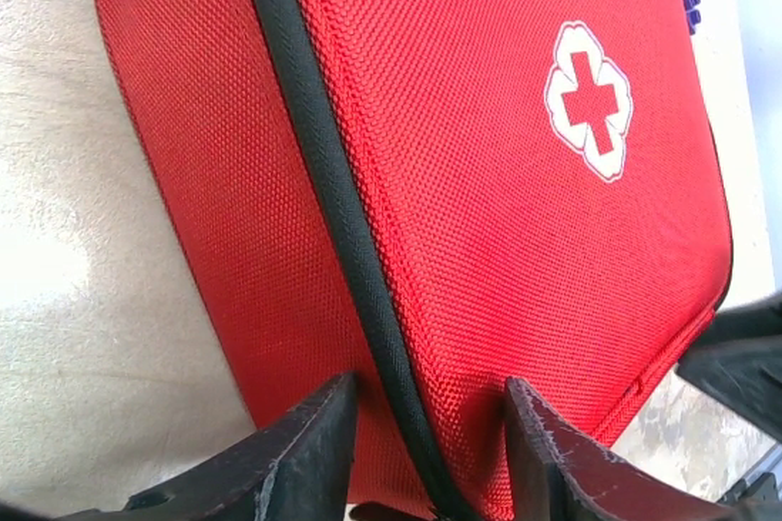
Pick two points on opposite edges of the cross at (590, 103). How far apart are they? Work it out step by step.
True size ~ 3.6 cm
Edges: (579, 53), (601, 152)
Size in pixels = sqrt((601 - 579)**2 + (152 - 53)**2) = 101 px
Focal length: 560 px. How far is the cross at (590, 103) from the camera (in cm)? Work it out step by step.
Depth = focal length * true size / size in pixels = 560 * 3.6 / 101 = 20.0 cm
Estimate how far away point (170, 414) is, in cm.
17.3
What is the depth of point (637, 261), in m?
0.216
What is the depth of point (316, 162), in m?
0.120
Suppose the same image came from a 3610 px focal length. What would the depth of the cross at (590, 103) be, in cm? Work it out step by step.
Depth = focal length * true size / size in pixels = 3610 * 3.6 / 101 = 128.7 cm
